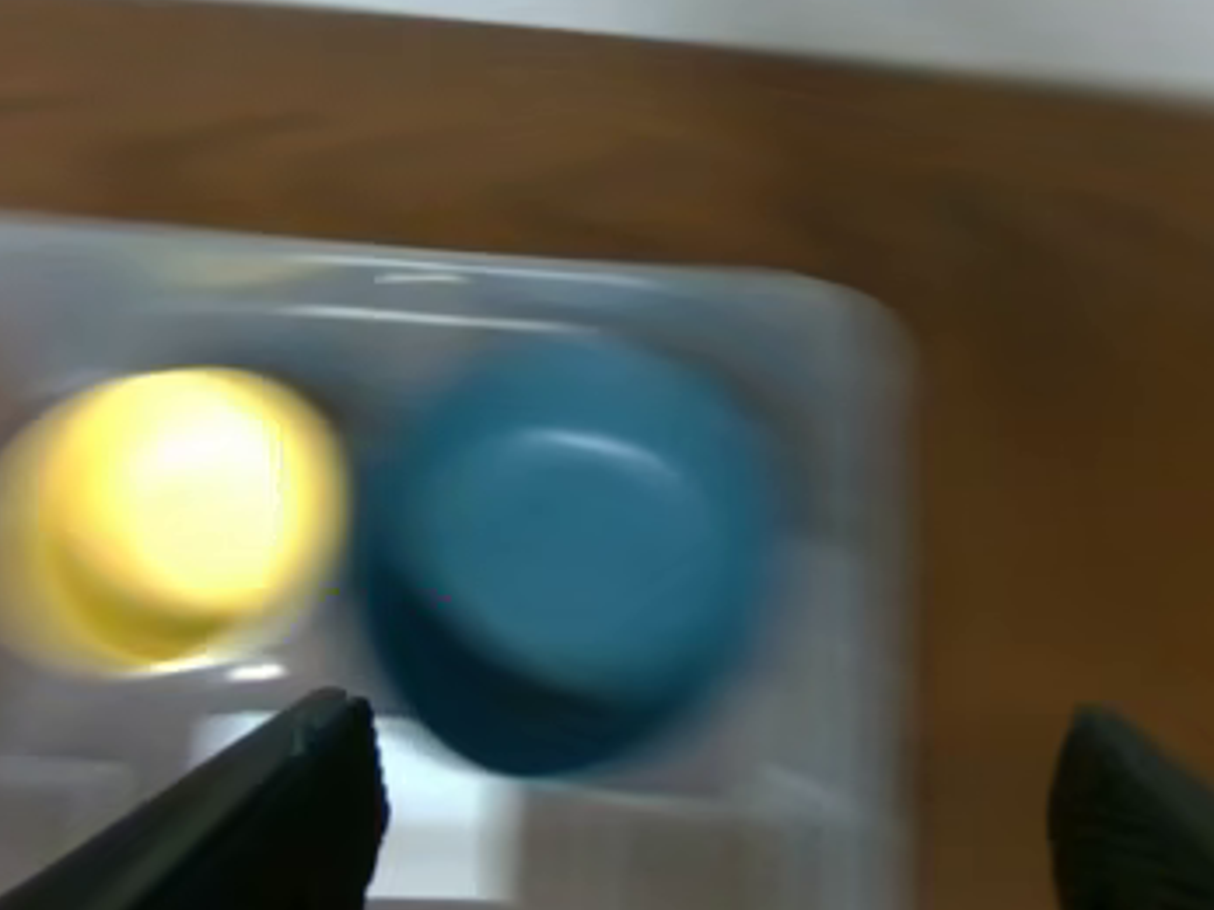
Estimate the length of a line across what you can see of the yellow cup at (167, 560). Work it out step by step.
Real span ≈ 11.7 cm
Endpoints: (141, 377), (182, 665)
Span in the image = sqrt((182 - 141)^2 + (665 - 377)^2) = 291 px
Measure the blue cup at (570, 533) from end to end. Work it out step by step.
Real span ≈ 16.3 cm
Endpoints: (570, 337), (570, 768)
Span in the image = 768 - 337 = 431 px
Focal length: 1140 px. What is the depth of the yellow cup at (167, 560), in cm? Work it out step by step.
Distance from the camera = focal length * real span / span in the image = 1140 * 11.7 / 291 = 45.8 cm
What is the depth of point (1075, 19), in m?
0.56
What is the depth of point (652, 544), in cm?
48.4
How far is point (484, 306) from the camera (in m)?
0.44
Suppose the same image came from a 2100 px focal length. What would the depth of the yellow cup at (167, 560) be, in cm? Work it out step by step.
Distance from the camera = focal length * real span / span in the image = 2100 * 11.7 / 291 = 84.4 cm
